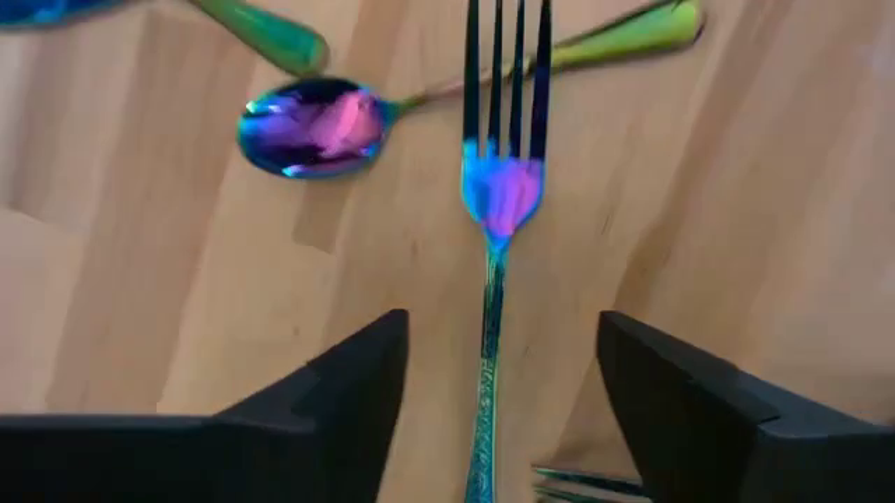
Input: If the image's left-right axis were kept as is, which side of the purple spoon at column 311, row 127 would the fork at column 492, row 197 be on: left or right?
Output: Right.
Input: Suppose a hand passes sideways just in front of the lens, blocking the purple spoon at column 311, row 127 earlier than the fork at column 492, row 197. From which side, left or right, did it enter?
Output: Left.
